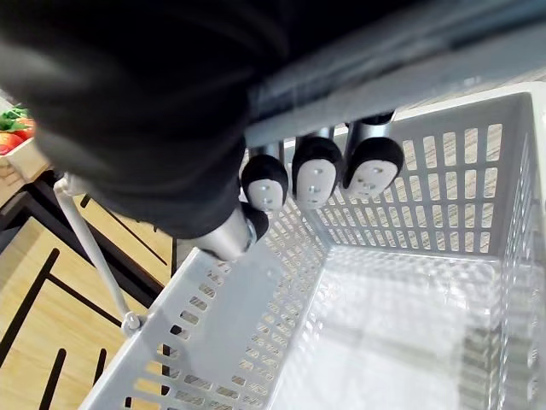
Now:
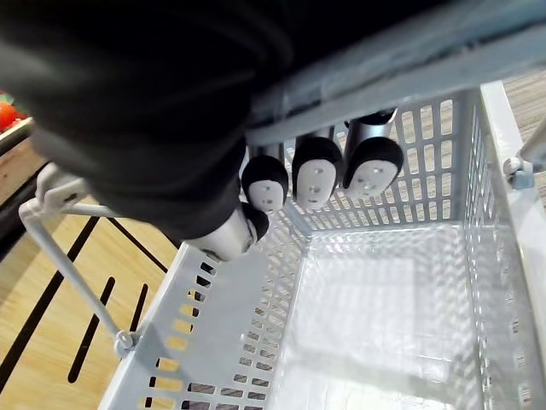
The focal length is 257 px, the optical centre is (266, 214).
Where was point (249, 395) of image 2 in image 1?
out of view
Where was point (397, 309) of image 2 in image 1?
[361, 336]
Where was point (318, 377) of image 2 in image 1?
out of view
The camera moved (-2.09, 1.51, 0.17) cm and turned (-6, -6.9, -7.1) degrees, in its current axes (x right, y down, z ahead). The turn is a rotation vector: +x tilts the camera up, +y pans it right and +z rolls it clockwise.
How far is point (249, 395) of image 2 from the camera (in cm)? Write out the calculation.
Same point in image 1: out of view, so can't triangulate
Estimated depth ≈ 27.9 cm
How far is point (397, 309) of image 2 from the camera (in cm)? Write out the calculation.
Same point in image 1: (361, 336)
Lens distortion: small
Corrected for the turn = (361, 336) rotated by (6, 6.9, 7.1) degrees = (378, 322)
Disparity in x = 378 - 397 = -19 px
Pixels from centre = 378 - 266 = 112 px
Depth = (focal length · move right - pixels from centre · move ahead) / disparity = (257 · (-2.09) - 112 · 0.17) / (-19) = (-537.13 - 19.04) / (-19) = -556.17 / (-19) = 29.3 cm
